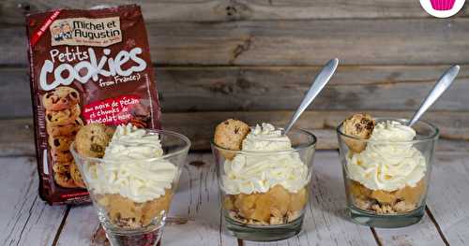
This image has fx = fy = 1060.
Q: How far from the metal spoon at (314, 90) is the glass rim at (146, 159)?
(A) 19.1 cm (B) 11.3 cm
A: A
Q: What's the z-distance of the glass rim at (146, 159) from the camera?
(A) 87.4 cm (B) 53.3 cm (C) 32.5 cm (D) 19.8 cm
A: A
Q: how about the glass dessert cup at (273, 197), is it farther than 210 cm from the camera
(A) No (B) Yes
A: A
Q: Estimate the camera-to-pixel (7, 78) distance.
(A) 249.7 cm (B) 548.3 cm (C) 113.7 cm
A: C
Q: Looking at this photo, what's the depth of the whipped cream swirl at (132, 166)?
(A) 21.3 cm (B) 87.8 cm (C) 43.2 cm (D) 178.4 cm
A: B
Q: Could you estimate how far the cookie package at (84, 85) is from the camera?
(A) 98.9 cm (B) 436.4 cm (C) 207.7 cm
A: A
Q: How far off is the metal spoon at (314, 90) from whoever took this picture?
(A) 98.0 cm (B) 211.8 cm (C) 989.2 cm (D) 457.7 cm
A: A
